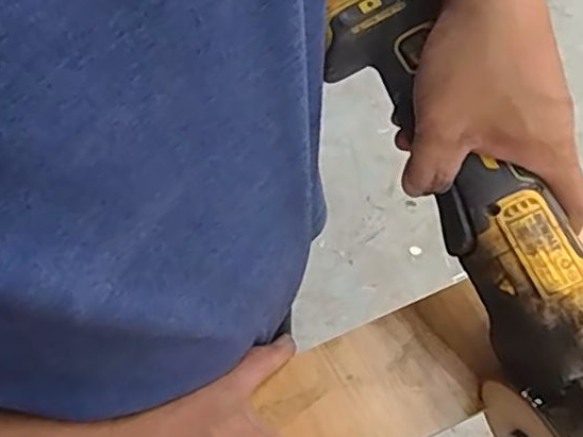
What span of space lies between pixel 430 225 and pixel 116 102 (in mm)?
1517

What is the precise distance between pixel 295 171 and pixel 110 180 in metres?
0.123

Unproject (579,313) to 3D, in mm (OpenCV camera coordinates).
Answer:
(148, 50, 351)

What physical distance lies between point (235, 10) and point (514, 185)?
0.645 feet

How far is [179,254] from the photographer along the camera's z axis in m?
0.303

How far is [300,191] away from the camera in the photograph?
0.364m

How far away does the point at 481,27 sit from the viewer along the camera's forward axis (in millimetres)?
343

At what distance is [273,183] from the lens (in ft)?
1.103

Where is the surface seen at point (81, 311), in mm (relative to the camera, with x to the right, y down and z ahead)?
(-89, 39, 261)

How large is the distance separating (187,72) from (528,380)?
0.842 feet

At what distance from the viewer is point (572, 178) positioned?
374 millimetres

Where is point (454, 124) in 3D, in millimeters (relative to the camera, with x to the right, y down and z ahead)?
(85, -49, 351)

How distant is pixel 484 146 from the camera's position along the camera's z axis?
36.1cm

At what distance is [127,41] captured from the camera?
0.746 ft

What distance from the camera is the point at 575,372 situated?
34.4cm

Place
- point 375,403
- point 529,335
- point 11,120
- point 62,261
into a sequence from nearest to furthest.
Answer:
point 11,120 → point 62,261 → point 529,335 → point 375,403

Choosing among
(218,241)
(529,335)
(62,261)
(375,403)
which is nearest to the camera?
(62,261)

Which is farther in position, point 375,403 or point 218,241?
point 375,403

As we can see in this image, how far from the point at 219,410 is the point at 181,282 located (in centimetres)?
9.5

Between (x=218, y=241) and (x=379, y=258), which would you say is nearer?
(x=218, y=241)

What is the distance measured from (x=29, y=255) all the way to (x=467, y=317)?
0.972 ft

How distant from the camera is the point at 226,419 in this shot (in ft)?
1.175

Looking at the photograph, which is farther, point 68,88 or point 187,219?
point 187,219
